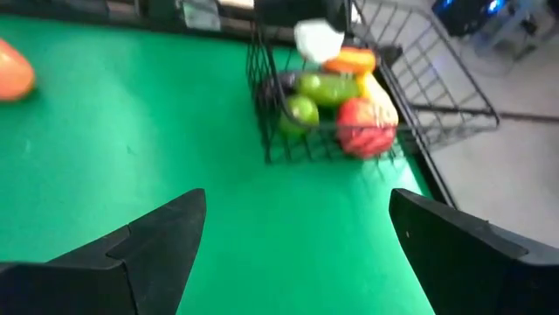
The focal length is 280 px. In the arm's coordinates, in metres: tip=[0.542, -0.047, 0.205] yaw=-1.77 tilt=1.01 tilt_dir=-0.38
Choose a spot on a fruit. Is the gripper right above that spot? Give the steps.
Fruit: pixel (16, 70)
Going straight down, the gripper lands at: (231, 295)
Error right in the image ≈ -0.235 m
Error up in the image ≈ 0.178 m
Image right, in the arm's axes = (cos(yaw), sin(yaw)) = (cos(-1.77), sin(-1.77)) = (-0.198, -0.980)
Image up, in the arm's axes = (-sin(yaw), cos(yaw)) = (0.980, -0.198)
Move = error right × image right + error up × image up = -0.235 × (-0.198, -0.980) + 0.178 × (0.980, -0.198) = (0.221, 0.195) m
Goal = tip + move = (0.542, -0.047) + (0.221, 0.195) = (0.763, 0.148) m
Length of the move = √(0.221² + 0.195²) = 0.295 m
Lined up (within 0.02 m)? 0.295 ≥ 0.02, so no
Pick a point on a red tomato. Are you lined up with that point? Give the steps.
Red tomato: pixel (368, 141)
Going straight down, the gripper lands at: (231, 295)
Error right in the image ≈ 0.148 m
Error up in the image ≈ 0.176 m
Image right, in the arm's axes = (cos(yaw), sin(yaw)) = (cos(-1.77), sin(-1.77)) = (-0.198, -0.980)
Image up, in the arm's axes = (-sin(yaw), cos(yaw)) = (0.980, -0.198)
Move = error right × image right + error up × image up = 0.148 × (-0.198, -0.980) + 0.176 × (0.980, -0.198) = (0.143, -0.180) m
Goal = tip + move = (0.542, -0.047) + (0.143, -0.180) = (0.685, -0.227) m
Length of the move = √(0.143² + (-0.180)²) = 0.230 m
Lined up (within 0.02 m)? 0.230 ≥ 0.02, so no
